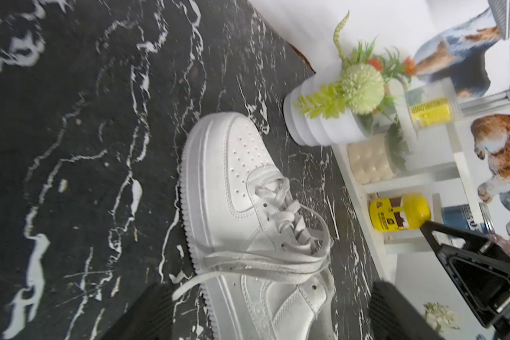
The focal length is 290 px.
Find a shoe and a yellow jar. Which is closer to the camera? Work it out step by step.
Shoe: pixel (261, 259), depth ≈ 25.3 cm
Yellow jar: pixel (397, 214), depth ≈ 65.1 cm
Compare the depths: 25.3 < 65.1
Answer: shoe
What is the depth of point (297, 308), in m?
0.236
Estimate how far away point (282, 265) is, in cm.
24.9
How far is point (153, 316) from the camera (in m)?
0.088
